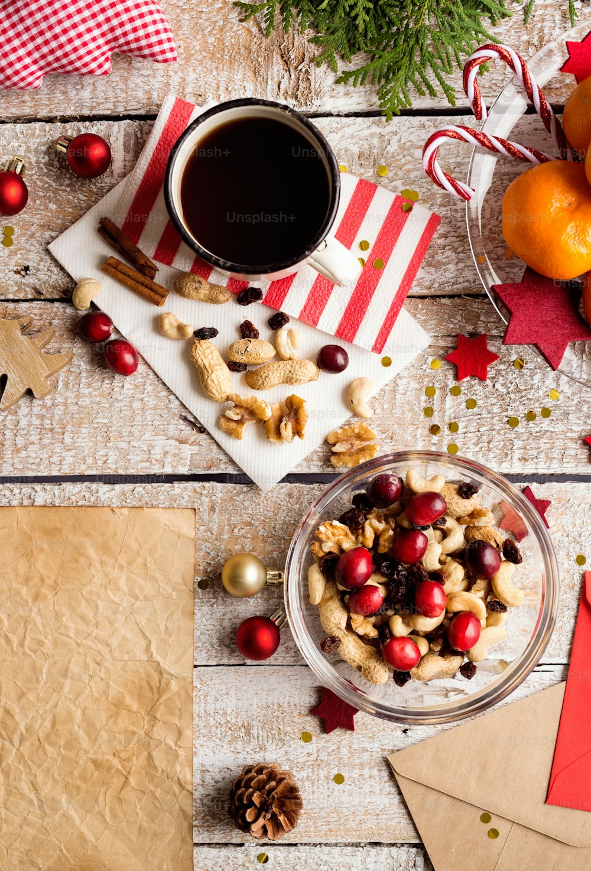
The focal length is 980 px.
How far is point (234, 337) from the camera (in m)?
0.539
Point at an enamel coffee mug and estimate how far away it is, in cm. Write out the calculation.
Location: (240, 185)
Edge pixels: (188, 126), (350, 283)
Size in the image = √((350 - 188)² + (283 - 126)²) = 226 px
Real size ≈ 11.3 cm
Distance = focal length · real size / size in the image = 980 · 11.3 / 226 = 49.0 cm
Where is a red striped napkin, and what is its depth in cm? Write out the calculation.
Location: (304, 286)
Edge pixels: (128, 184), (411, 286)
Size in the image = √((411 - 128)² + (286 - 184)²) = 301 px
Real size ≈ 16.4 cm
Distance = focal length · real size / size in the image = 980 · 16.4 / 301 = 53.4 cm
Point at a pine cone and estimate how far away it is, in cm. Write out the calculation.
Location: (265, 801)
Edge pixels: (253, 764), (276, 839)
Size in the image = √((276 - 253)² + (839 - 764)²) = 78 px
Real size ≈ 4.2 cm
Distance = focal length · real size / size in the image = 980 · 4.2 / 78 = 52.8 cm
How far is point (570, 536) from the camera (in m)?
0.545
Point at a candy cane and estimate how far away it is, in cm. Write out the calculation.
Location: (471, 140)
Edge pixels: (423, 159), (555, 158)
Size in the image = √((555 - 423)² + (159 - 158)²) = 132 px
Real size ≈ 6.7 cm
Distance = focal length · real size / size in the image = 980 · 6.7 / 132 = 49.7 cm
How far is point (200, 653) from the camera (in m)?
0.539
